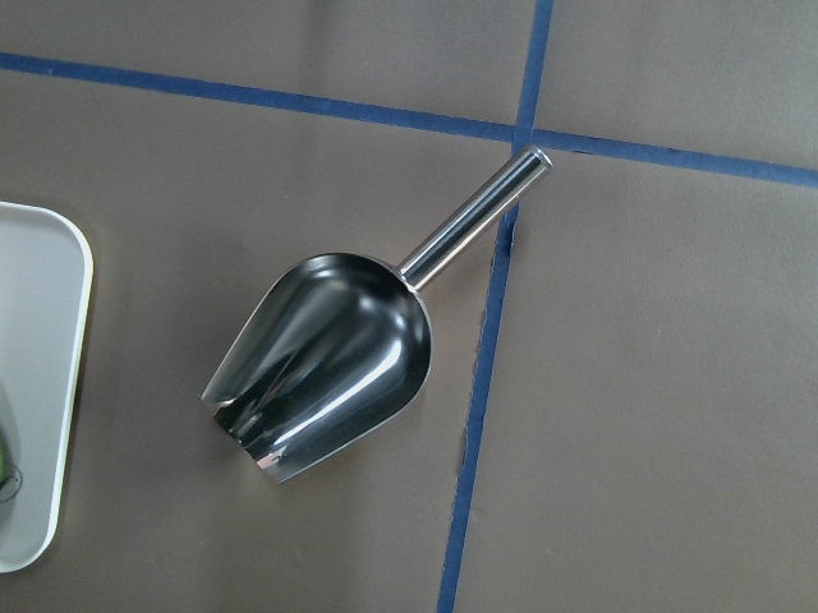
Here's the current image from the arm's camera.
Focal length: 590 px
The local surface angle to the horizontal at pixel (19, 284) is 0 degrees.
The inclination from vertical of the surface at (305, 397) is 82 degrees.
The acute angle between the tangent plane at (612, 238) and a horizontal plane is 0 degrees.
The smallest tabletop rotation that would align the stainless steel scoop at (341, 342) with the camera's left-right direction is 47 degrees.
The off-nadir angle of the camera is 3 degrees.
